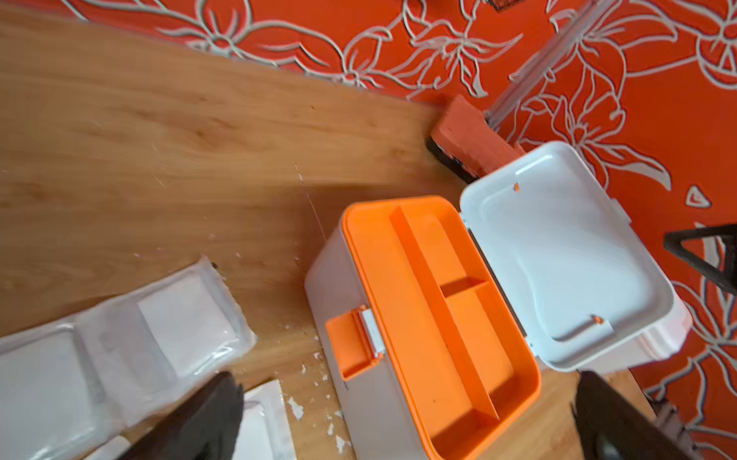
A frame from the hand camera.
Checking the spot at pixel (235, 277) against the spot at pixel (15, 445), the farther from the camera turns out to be the spot at pixel (235, 277).
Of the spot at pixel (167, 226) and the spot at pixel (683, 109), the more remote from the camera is the spot at pixel (683, 109).
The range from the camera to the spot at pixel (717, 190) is 517mm.
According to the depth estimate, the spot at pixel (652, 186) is 601mm from the camera.
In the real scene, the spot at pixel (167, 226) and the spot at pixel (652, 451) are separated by 404mm, point to point.
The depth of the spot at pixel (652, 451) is 64mm.
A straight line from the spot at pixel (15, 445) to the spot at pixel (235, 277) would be 169mm long.
